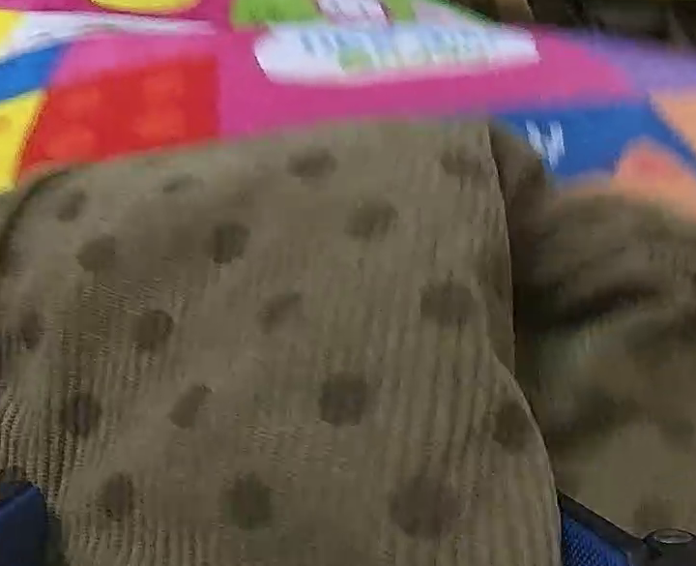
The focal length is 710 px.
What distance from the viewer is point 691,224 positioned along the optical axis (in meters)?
0.170

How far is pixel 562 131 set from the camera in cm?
27.6

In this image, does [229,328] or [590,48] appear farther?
[590,48]

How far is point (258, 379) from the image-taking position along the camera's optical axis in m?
0.136

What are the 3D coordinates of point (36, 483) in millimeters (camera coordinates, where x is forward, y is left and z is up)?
(132, 62, -40)

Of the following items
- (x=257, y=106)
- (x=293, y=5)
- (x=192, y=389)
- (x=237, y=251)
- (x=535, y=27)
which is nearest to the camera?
(x=192, y=389)

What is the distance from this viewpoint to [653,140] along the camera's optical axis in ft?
0.875

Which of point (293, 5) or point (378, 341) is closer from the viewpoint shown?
point (378, 341)

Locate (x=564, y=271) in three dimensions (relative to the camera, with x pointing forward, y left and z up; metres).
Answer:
(0.167, -0.052, 0.003)

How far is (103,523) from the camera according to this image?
0.121m

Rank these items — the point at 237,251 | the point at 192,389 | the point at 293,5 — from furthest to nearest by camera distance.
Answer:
the point at 293,5 > the point at 237,251 > the point at 192,389

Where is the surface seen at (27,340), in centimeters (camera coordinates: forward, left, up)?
(15.0, 7.1, -1.2)

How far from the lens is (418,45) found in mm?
347

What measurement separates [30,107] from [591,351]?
30.5 centimetres

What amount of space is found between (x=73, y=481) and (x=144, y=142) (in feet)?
0.652

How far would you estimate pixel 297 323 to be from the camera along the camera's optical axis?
0.471 feet

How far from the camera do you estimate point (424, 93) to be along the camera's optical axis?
305mm

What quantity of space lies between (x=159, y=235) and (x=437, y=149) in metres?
0.068

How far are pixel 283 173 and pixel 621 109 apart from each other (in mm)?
182

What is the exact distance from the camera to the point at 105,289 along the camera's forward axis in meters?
0.152

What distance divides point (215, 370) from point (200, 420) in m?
0.012

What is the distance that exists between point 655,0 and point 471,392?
84.4 cm

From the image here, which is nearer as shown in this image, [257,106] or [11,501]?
[11,501]
